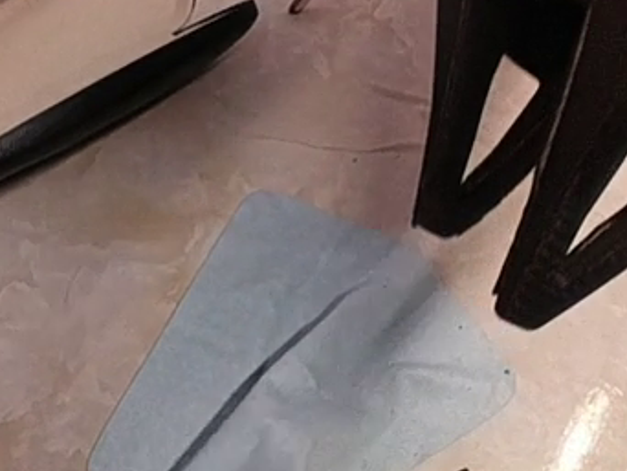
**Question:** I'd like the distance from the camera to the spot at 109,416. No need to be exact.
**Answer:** 21 centimetres.

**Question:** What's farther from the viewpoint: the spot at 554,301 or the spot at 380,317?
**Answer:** The spot at 380,317.

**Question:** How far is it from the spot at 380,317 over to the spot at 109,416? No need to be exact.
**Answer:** 10 centimetres.

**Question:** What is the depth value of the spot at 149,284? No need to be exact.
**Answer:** 24 centimetres.

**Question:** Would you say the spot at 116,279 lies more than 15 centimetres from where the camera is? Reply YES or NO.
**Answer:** YES.

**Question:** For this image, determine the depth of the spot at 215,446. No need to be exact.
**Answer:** 21 centimetres.

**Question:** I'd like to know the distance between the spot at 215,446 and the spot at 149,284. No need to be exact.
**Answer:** 7 centimetres.

